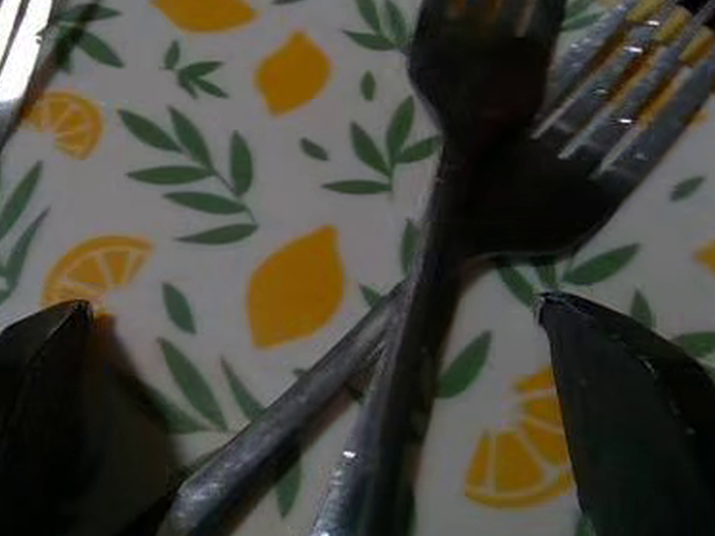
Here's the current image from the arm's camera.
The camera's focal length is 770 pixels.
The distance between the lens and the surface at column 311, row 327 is 11.6 centimeters.
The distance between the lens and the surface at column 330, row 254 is 12.1 centimeters.
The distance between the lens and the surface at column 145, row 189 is 12.0 centimeters.
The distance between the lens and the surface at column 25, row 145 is 11.9 centimeters.
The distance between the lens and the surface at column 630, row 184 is 12.8 centimeters.
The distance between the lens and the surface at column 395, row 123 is 12.9 centimeters.
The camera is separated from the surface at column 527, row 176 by 12.5 centimeters.
